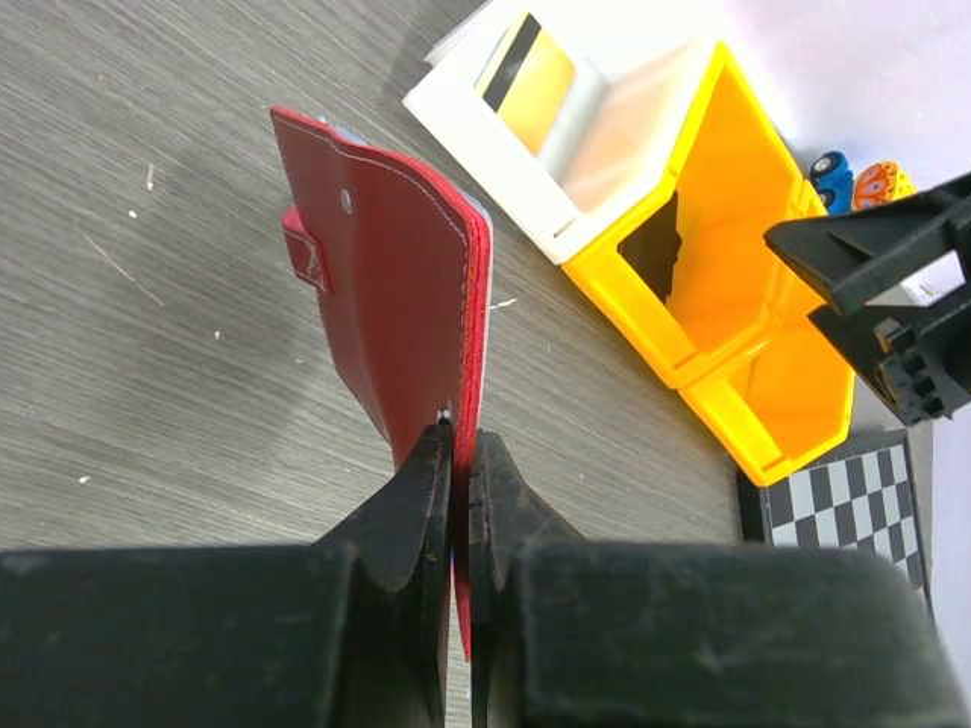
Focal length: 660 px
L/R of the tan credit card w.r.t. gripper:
Right.
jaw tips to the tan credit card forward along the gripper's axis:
0.32 m.
